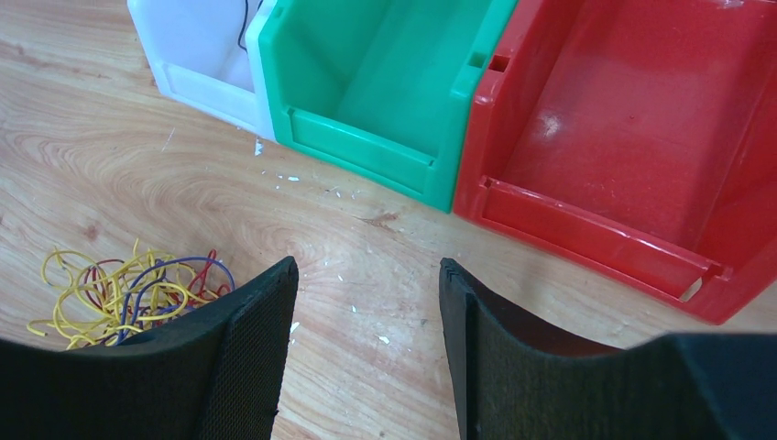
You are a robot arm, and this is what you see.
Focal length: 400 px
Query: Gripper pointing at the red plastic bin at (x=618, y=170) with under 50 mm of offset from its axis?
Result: No.
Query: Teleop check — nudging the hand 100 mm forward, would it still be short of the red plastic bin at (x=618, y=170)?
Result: No.
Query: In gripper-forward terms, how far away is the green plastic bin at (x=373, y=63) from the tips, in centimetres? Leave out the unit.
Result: 17.4
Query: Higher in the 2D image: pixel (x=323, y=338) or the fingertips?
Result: The fingertips.
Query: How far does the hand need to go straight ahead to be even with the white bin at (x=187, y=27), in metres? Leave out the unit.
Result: 0.204
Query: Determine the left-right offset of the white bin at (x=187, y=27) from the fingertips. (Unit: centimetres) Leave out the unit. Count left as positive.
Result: 13.7
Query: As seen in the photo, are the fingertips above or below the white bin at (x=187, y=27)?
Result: Below.
